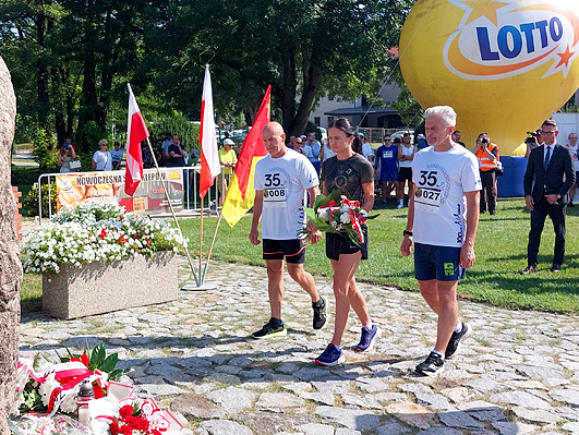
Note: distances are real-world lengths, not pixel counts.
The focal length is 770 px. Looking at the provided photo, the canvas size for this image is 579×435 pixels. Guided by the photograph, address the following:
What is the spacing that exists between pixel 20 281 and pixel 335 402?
2895 millimetres

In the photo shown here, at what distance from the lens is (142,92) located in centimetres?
2644

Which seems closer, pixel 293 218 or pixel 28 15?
pixel 293 218

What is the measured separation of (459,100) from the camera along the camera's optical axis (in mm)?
14737

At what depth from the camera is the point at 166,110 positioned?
29.1 metres

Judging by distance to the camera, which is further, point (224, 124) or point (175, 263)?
point (224, 124)

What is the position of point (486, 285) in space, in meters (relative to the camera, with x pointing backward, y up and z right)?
(-9.61, -0.83, 2.41)

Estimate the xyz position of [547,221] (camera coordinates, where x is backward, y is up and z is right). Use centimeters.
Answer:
(-1509, -8, 496)

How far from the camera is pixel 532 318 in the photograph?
318 inches

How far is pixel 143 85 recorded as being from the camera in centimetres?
2465

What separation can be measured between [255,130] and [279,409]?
4.50 m

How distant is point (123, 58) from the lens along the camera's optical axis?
80.5 feet

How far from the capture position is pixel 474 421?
5.12 metres

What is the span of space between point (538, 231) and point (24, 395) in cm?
744

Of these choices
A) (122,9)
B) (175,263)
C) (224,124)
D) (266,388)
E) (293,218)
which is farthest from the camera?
(224,124)

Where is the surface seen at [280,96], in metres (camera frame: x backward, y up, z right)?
(-23.14, 3.66, -0.27)

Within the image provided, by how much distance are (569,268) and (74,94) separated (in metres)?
23.4

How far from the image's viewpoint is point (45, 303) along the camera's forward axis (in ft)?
26.2

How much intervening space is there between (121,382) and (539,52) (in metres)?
11.2

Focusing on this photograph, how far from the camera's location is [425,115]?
5.97 metres

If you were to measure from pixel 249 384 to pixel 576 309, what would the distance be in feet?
14.0

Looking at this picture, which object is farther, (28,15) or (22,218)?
(28,15)

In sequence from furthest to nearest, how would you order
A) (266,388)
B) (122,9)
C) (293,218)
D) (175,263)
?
(122,9), (175,263), (293,218), (266,388)
